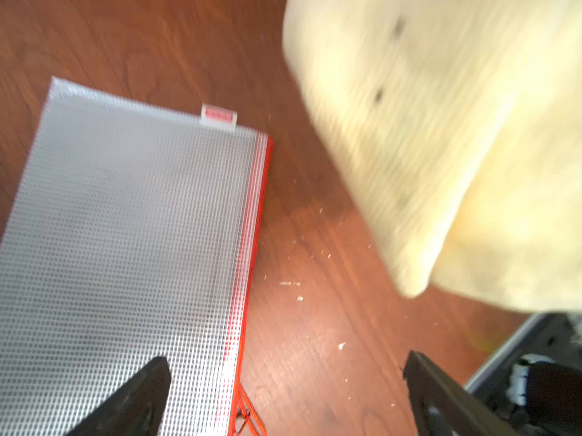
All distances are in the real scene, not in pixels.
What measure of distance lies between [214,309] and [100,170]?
0.441 feet

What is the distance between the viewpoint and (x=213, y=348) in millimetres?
189

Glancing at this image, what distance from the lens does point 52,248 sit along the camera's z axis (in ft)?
0.573

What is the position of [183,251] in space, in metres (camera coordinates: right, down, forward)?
(-0.086, 0.025, 0.195)

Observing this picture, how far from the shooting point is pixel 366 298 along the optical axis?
8.99 inches

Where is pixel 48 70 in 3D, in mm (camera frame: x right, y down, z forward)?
(-190, -108, 192)

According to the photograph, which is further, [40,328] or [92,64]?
[92,64]

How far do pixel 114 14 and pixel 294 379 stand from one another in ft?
1.079

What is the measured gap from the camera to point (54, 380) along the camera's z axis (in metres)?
0.163

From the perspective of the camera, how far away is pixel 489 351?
0.839ft

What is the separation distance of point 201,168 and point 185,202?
30 mm

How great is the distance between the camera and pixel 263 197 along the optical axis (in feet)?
0.716

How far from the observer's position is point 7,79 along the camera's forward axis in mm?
185

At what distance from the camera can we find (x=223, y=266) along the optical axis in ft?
0.658

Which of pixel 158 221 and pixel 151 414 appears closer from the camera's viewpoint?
pixel 151 414

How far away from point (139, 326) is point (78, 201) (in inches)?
3.89

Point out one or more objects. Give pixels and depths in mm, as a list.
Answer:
- document bag [127,245]: 186 mm

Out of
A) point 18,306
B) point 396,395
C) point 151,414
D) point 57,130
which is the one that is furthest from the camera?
point 396,395
